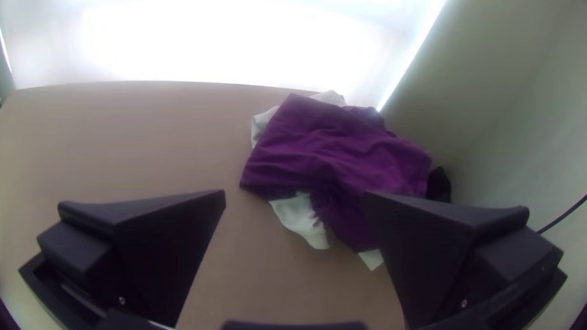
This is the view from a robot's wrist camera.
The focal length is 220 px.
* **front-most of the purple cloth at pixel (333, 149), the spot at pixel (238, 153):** The purple cloth at pixel (333, 149).
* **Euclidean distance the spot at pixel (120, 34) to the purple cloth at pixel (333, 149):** 74.8 cm.
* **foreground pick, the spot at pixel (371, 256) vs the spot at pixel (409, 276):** The spot at pixel (409, 276).
